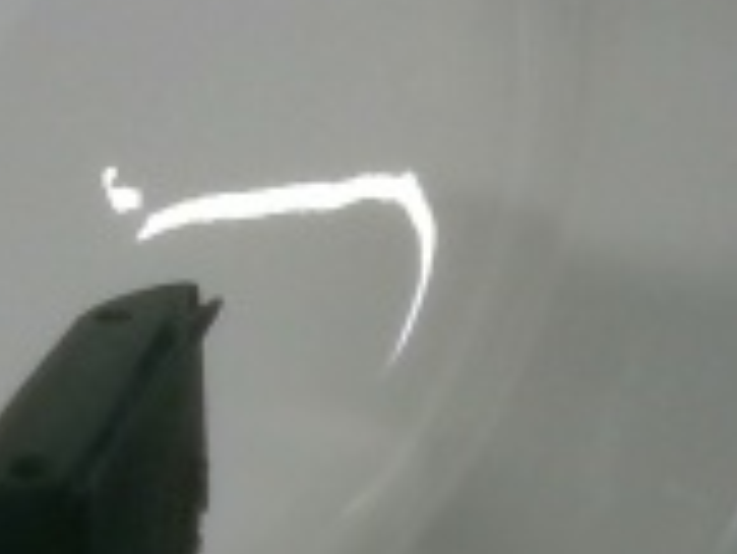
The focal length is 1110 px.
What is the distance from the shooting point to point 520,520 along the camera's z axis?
0.310ft

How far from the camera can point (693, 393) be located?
85 mm

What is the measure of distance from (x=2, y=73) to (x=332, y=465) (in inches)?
3.76

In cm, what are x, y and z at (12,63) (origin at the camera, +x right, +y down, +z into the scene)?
(-5.8, -3.5, 18.2)

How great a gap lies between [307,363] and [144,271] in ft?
0.107

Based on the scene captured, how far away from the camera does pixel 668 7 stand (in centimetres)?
9.3

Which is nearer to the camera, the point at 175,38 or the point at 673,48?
the point at 673,48

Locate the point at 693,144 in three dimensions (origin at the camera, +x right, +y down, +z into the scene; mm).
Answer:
(26, -11, 89)

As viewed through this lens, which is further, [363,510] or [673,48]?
[363,510]

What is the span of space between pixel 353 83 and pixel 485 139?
0.082ft

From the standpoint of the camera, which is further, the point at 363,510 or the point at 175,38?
the point at 175,38

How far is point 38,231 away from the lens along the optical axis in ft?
0.561

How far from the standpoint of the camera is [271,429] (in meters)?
0.135

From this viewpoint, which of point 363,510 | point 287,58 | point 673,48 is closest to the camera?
point 673,48

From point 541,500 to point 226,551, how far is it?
0.052 m

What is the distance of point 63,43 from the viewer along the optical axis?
17.8 centimetres

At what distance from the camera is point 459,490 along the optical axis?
0.101m

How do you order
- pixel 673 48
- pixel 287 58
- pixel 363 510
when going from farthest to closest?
pixel 287 58 → pixel 363 510 → pixel 673 48

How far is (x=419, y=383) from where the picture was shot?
0.403ft

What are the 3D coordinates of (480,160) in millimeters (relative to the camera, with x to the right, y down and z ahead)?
(13, -13, 124)

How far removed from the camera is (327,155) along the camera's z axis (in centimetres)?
14.3

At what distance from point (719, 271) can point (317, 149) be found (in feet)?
0.227

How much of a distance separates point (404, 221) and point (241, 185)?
0.095ft
